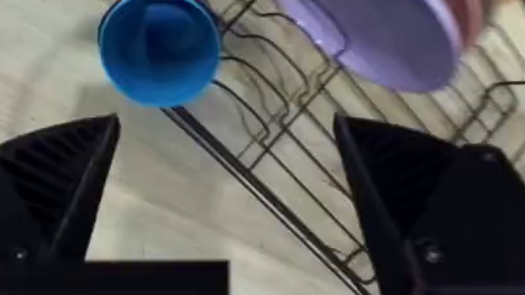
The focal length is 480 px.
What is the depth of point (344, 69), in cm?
51.7
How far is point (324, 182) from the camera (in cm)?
51.8
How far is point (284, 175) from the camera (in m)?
0.501
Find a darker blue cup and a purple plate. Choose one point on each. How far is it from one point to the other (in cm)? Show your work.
Darker blue cup: pixel (158, 30), depth ≈ 39.0 cm
Purple plate: pixel (370, 11), depth ≈ 42.9 cm
Offset in the image plane ≈ 18.6 cm
Depth offset = 42.9 - 39.0 = 3.9 cm
Distance = √(offset in the image plane² + depth offset²) = √(18.6² + 3.9²) = 19.0 cm
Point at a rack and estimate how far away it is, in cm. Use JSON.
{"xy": [257, 122], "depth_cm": 48.8}
